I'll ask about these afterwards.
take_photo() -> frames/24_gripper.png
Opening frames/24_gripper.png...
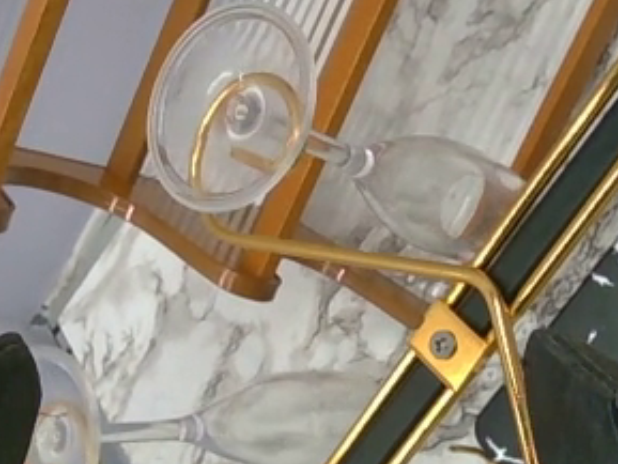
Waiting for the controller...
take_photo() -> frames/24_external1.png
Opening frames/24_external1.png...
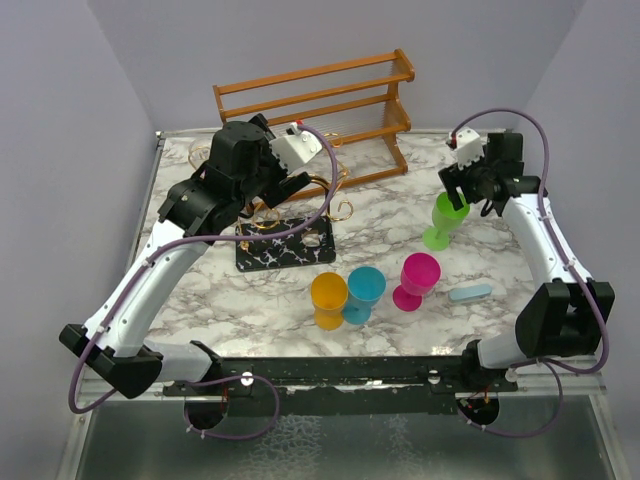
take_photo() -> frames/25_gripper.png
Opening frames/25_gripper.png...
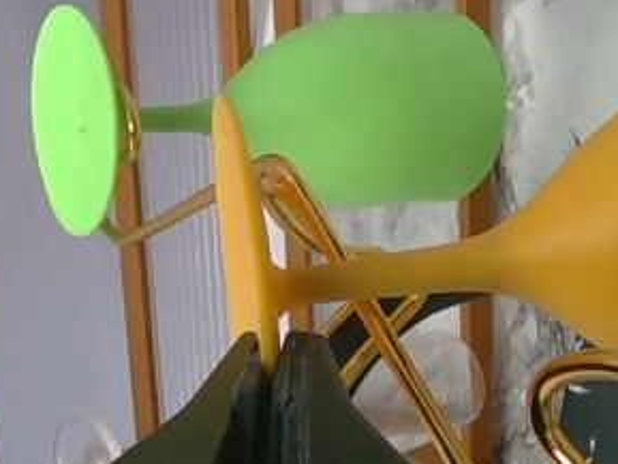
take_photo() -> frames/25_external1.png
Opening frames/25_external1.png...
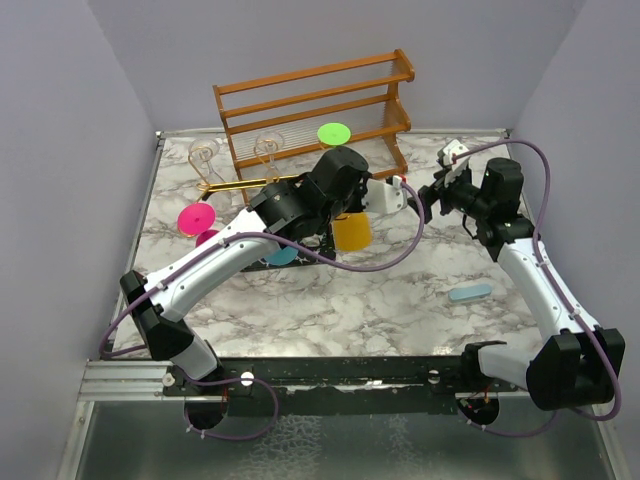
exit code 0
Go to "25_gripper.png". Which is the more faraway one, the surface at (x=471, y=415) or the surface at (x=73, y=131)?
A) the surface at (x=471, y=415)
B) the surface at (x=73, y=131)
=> A
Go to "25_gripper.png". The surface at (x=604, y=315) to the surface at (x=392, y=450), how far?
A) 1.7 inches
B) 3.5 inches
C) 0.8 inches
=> B
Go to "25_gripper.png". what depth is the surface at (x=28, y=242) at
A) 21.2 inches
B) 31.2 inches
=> A
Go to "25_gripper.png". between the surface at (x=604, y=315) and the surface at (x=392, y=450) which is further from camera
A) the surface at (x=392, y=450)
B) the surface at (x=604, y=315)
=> B
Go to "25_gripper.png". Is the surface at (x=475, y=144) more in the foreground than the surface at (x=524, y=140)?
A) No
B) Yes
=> B
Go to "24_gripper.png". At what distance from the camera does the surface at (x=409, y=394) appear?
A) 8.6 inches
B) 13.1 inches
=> A
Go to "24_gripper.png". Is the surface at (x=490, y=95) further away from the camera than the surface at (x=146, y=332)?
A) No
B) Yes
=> A
